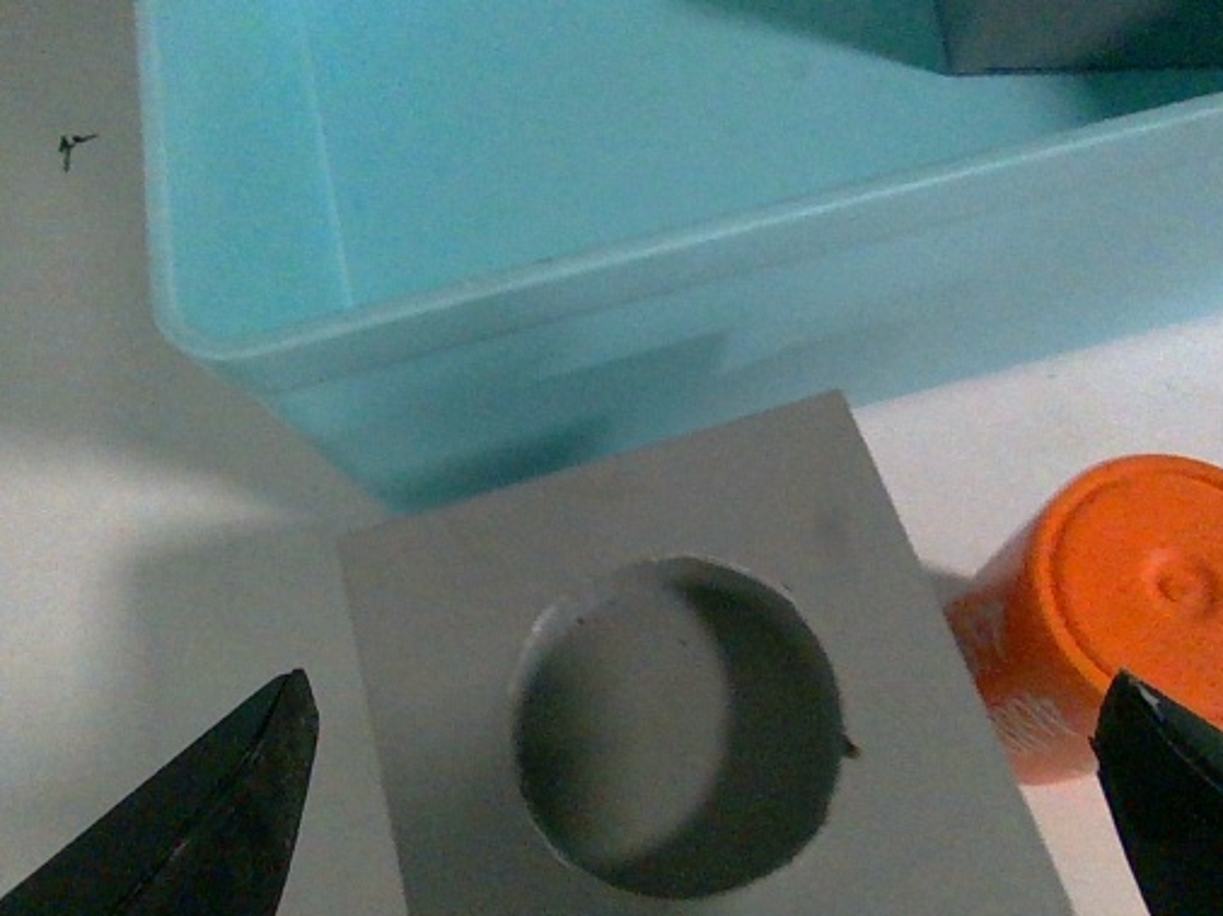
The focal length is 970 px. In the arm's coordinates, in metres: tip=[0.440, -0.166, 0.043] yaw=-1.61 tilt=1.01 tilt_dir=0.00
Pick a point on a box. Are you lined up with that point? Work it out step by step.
Box: at (537, 182)
Spot straight below the gripper: (670, 779)
Offset right in the picture ≈ -0.033 m
Offset up in the picture ≈ 0.182 m
Picture right, in the arm's axes = (cos(yaw), sin(yaw)) = (cos(-1.61), sin(-1.61)) = (-0.039, -0.999)
Picture up, in the arm's axes = (-sin(yaw), cos(yaw)) = (0.999, -0.039)
Move = offset right * picture right + offset up * picture up = -0.033 * (-0.039, -0.999) + 0.182 * (0.999, -0.039) = (0.183, 0.026) m
New position = tip + move = (0.440, -0.166) + (0.183, 0.026) = (0.623, -0.140) m
Length of the move = sqrt(0.183^2 + 0.026^2) = 0.185 m
Lined up (within 0.02 m)? 0.185 >= 0.02, so no
